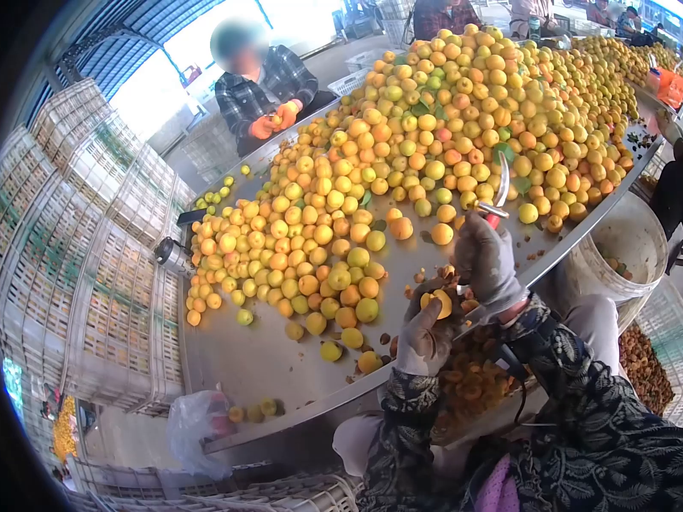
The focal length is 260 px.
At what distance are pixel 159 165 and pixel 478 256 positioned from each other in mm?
1406

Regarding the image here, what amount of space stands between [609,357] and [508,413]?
51.5 centimetres

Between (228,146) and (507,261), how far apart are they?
5.575 ft

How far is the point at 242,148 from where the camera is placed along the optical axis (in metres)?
1.13

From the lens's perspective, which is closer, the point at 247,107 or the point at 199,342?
the point at 199,342

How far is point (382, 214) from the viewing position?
2.166 feet

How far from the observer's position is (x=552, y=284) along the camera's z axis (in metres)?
0.69

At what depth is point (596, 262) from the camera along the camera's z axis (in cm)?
39.7

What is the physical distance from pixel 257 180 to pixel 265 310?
649 mm

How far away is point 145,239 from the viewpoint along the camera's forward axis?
0.85 metres

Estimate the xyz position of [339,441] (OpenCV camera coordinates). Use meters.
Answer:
(-0.016, 0.309, 0.359)

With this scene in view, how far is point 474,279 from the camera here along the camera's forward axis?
1.021 ft

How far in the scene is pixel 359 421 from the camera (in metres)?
0.37

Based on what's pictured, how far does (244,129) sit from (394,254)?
0.92 metres

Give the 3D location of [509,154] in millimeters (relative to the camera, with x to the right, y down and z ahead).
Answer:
(385, -246, 491)

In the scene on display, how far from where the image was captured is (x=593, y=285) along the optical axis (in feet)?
1.42

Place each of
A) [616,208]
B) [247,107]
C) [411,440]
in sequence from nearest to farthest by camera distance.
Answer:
1. [411,440]
2. [616,208]
3. [247,107]

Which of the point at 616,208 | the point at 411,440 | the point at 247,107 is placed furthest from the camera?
the point at 247,107

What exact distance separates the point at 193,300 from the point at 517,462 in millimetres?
886

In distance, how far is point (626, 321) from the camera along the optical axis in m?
0.34

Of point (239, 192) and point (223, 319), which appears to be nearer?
point (223, 319)

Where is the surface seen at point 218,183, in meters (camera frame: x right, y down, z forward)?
(-0.564, -0.319, 1.062)

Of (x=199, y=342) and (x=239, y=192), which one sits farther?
(x=239, y=192)
